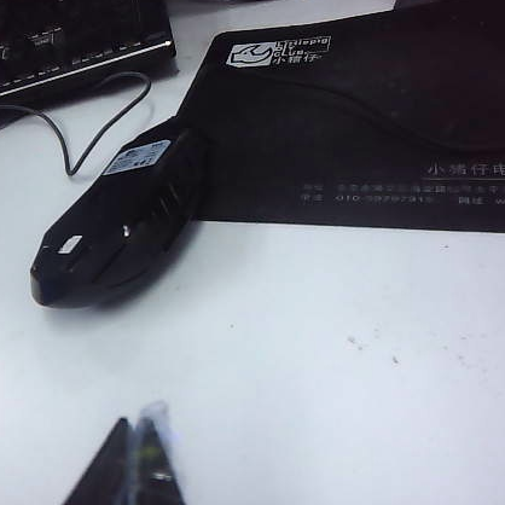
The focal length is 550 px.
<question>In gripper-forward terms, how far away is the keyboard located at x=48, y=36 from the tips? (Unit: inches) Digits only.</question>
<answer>14.5</answer>
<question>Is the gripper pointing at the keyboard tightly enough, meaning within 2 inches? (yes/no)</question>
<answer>No</answer>
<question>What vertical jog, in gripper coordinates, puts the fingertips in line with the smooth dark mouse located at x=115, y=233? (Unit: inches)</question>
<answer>down by 1.8</answer>
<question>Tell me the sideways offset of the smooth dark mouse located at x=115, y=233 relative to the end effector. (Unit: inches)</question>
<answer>left by 0.9</answer>
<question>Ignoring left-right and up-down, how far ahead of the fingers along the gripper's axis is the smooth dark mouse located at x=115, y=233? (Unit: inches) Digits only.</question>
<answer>5.1</answer>
